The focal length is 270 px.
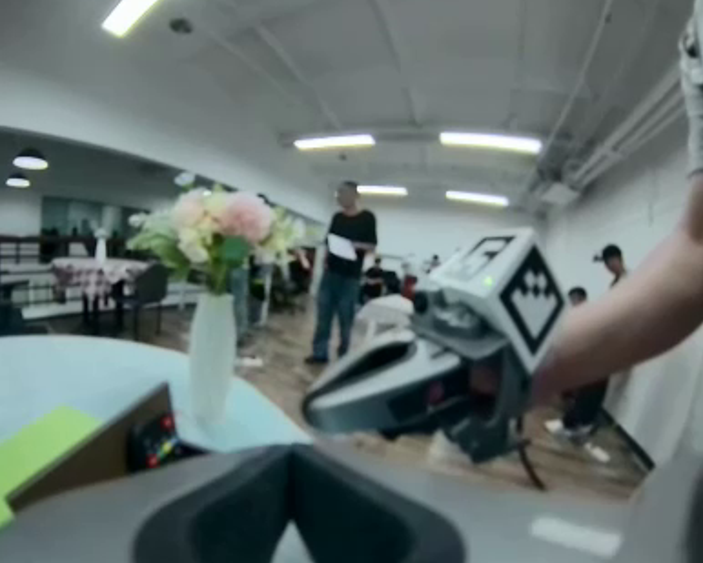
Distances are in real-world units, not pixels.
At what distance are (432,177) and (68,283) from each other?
20.443ft

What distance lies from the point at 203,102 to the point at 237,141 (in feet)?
2.96

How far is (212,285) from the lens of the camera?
0.36 m

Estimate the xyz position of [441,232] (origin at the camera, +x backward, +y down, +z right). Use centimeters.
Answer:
(-573.7, -101.5, 186.7)

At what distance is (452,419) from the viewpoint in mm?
190

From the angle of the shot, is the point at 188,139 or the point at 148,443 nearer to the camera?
the point at 148,443

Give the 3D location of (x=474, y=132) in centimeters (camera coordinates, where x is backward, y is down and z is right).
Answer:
(-309.5, -176.4, 150.6)

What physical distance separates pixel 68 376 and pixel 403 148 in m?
5.50

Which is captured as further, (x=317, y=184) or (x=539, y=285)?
(x=317, y=184)

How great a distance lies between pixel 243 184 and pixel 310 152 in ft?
5.44

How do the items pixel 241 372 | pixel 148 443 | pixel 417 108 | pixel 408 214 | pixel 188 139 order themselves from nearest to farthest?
pixel 148 443 → pixel 241 372 → pixel 188 139 → pixel 417 108 → pixel 408 214

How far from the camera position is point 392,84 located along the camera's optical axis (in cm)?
347.3

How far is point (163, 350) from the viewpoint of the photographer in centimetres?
56.8

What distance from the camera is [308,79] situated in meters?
3.51

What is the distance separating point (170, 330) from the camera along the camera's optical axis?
2.63 meters

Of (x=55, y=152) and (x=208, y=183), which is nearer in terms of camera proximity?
(x=55, y=152)

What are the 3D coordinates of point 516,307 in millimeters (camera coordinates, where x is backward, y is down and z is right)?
(-160, 14, 100)

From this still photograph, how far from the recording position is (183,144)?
10.743 ft

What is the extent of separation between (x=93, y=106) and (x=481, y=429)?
160.72 inches

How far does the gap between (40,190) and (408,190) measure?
6.57 metres

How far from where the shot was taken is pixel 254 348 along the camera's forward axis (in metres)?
2.72

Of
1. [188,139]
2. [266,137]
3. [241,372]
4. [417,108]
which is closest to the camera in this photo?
[241,372]

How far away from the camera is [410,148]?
4894 mm
